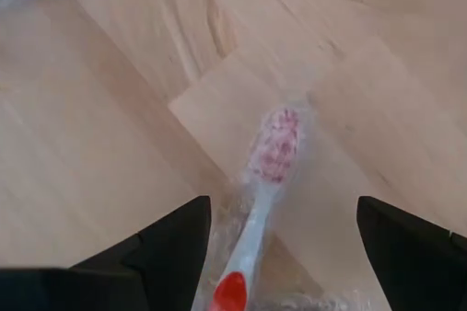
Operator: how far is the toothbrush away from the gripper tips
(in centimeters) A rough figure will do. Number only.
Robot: 2
